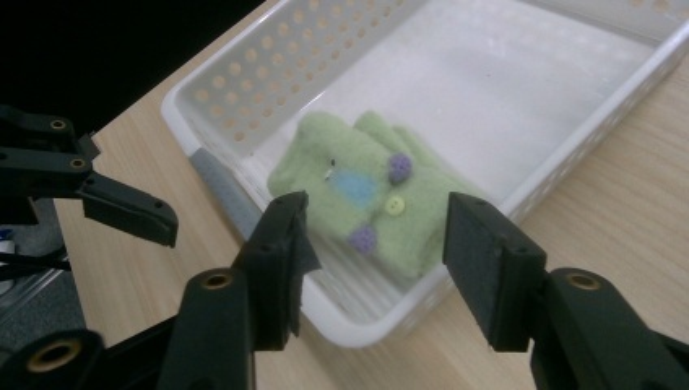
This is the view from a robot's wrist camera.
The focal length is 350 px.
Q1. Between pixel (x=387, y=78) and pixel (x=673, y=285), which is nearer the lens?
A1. pixel (x=673, y=285)

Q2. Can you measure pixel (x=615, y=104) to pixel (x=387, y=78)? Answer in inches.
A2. 7.1 inches

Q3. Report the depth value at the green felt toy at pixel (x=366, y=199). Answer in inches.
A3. 7.7 inches

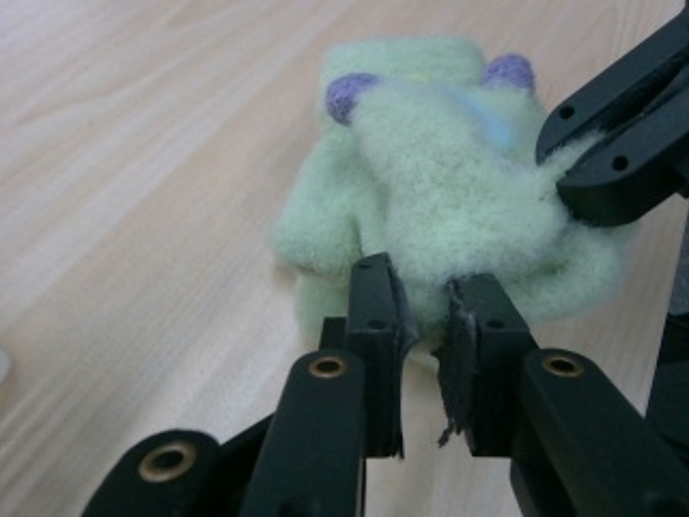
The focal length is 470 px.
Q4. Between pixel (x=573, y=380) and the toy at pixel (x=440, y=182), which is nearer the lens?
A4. pixel (x=573, y=380)

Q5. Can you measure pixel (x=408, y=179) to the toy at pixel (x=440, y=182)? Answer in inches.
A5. 0.2 inches

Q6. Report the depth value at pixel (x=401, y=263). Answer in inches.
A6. 3.3 inches

